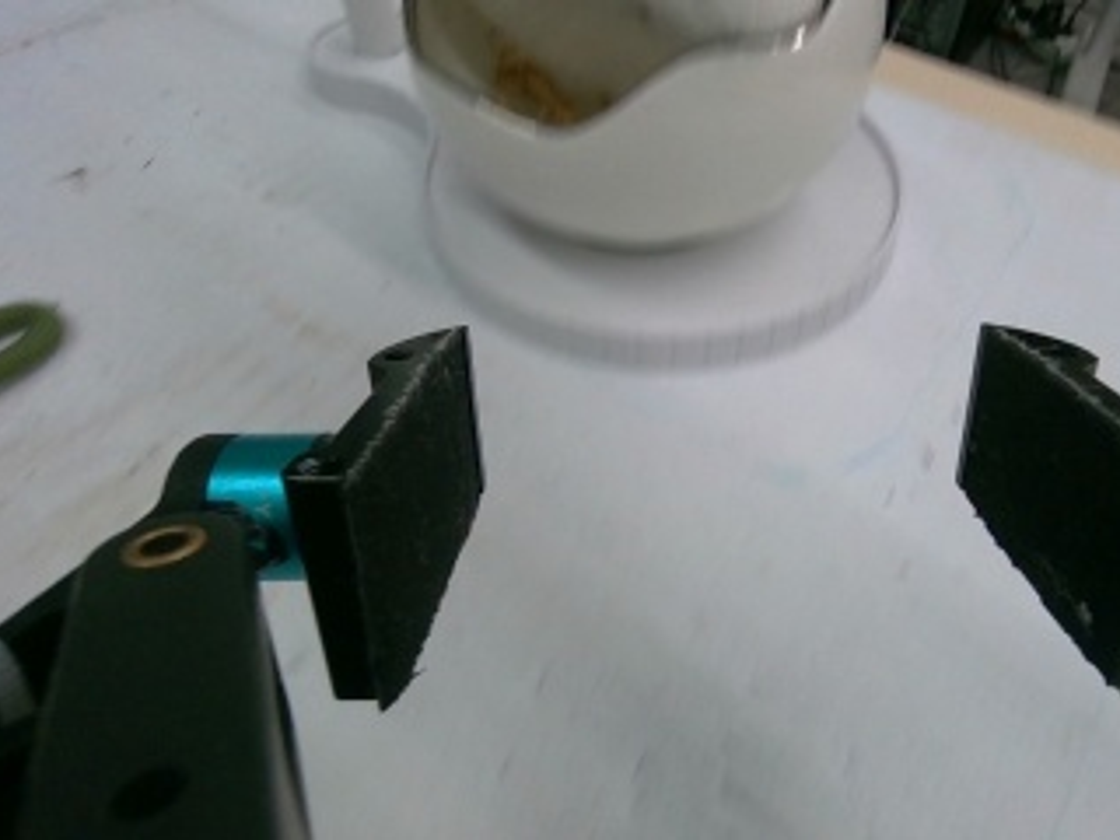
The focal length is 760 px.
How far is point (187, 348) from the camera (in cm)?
22.9
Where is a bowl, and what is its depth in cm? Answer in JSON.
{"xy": [642, 131], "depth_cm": 18.0}
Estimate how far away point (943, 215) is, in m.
0.276
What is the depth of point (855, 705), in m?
0.169
